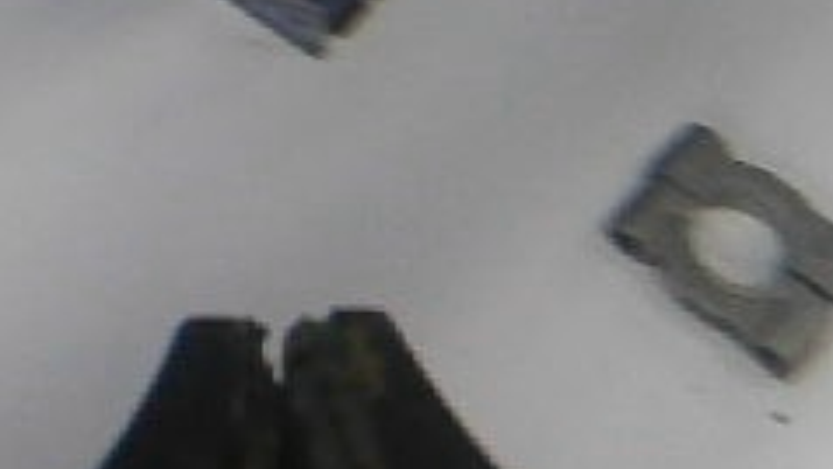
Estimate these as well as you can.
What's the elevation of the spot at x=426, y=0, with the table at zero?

about 0.0 in

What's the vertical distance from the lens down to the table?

about 14.6 in

